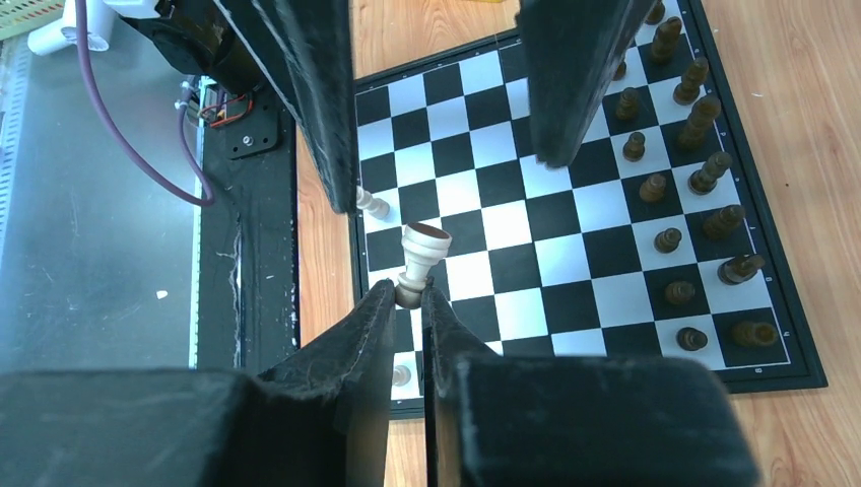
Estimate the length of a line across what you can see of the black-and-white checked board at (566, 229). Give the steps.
Actual size ≈ 30.8 cm
Edges: (358, 273), (760, 189)
Size in pixels = √((760 − 358)² + (273 − 189)²) = 411 px
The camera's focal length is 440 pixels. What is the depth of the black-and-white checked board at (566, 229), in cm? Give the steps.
Distance = focal length × actual size / size in pixels = 440 × 30.8 / 411 = 33.0 cm
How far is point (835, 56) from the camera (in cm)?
31.6
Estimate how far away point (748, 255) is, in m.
0.262
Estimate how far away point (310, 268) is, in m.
0.427
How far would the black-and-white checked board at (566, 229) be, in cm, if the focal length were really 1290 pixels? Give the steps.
Distance = focal length × actual size / size in pixels = 1290 × 30.8 / 411 = 96.7 cm
